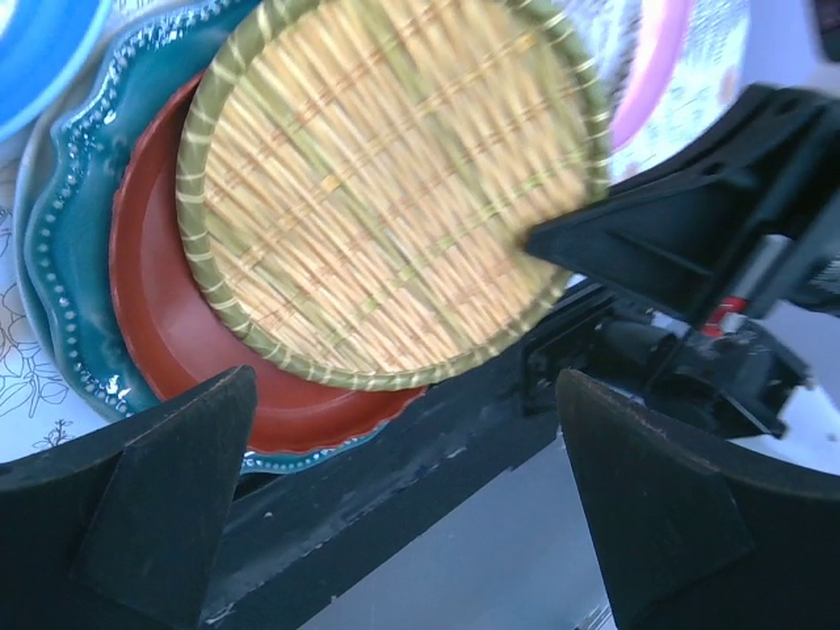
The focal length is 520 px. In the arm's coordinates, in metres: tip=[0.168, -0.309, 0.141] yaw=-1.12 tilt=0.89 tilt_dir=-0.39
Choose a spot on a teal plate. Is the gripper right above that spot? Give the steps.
Teal plate: at (173, 45)
Going straight down, the gripper lands at: (265, 312)
Error right in the image ≈ -0.023 m
Error up in the image ≈ 0.095 m
Image right, in the arm's axes = (cos(yaw), sin(yaw)) = (cos(-1.12), sin(-1.12)) = (0.436, -0.900)
Image up, in the arm's axes = (-sin(yaw), cos(yaw)) = (0.900, 0.436)
Move = error right × image right + error up × image up = -0.023 × (0.436, -0.900) + 0.095 × (0.900, 0.436) = (0.075, 0.062) m
Target = tip + move = (0.168, -0.309) + (0.075, 0.062) = (0.243, -0.247) m
Distance to move = √(0.075² + 0.062²) = 0.097 m
Lined up (within 0.02 m)? 0.097 ≥ 0.02, so no
